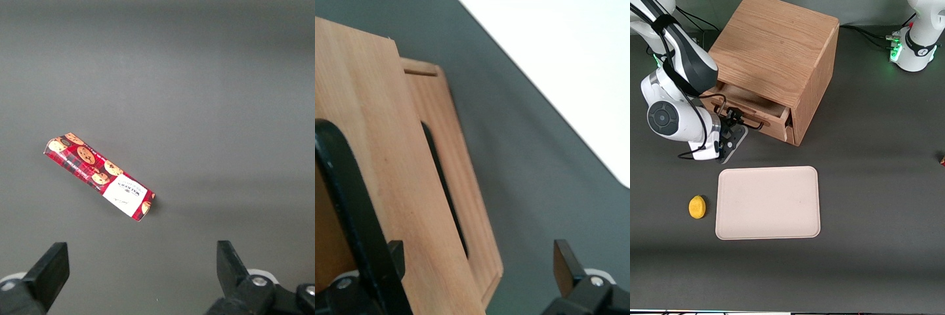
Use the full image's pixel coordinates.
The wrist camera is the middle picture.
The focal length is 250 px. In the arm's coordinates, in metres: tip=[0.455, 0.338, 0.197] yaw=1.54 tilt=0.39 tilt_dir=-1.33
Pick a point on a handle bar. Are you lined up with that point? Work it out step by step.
Handle bar: pixel (342, 184)
Spot straight below the gripper: (543, 162)
Gap right in the image ~ -0.027 m
Gap up in the image ~ 0.055 m (measured in the arm's xy plane; from this camera angle, the point appears below the landing spot)
Image right, in the arm's axes = (cos(yaw), sin(yaw)) = (cos(1.54), sin(1.54)) = (0.031, 1.000)
Image up, in the arm's axes = (-sin(yaw), cos(yaw)) = (-1.000, 0.031)
Move = gap right * image right + gap up * image up = -0.027 * (0.031, 1.000) + 0.055 * (-1.000, 0.031) = (-0.056, -0.025) m
Goal = tip + move = (0.455, 0.338) + (-0.056, -0.025) = (0.399, 0.313) m
Distance to move = sqrt((-0.056)**2 + (-0.025)**2) = 0.061 m
Lined up (within 0.02 m)? 0.061 >= 0.02, so no
